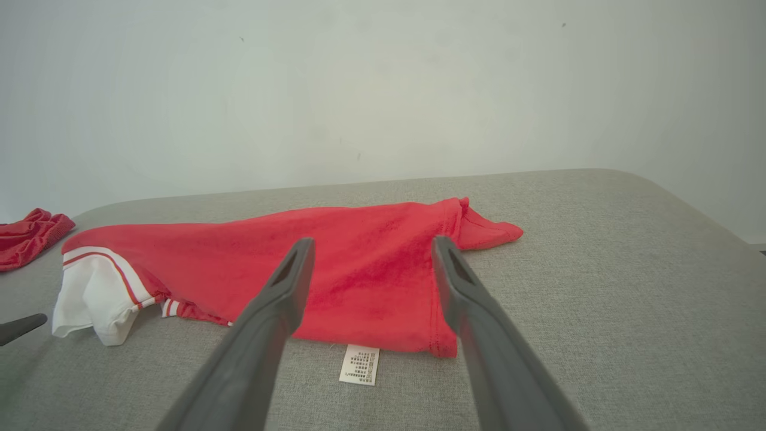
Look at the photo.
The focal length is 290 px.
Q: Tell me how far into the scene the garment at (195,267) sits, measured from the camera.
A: 27.4 cm
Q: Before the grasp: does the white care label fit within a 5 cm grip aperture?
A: yes
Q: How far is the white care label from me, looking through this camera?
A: 21.6 cm
